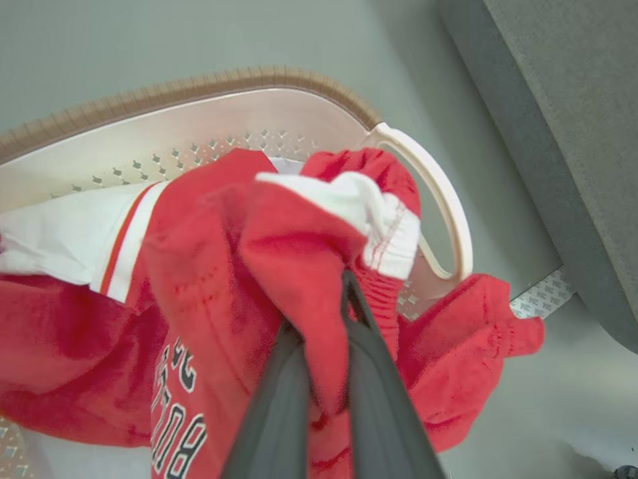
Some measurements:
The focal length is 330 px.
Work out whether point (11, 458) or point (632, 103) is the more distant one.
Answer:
Point (632, 103) sits farther back.
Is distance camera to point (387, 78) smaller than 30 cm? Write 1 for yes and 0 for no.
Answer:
0
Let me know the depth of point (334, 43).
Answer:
Looks like 39.5 cm.
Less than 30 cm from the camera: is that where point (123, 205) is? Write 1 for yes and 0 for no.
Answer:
1
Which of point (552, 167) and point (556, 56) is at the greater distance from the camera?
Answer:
Point (552, 167) is more distant.
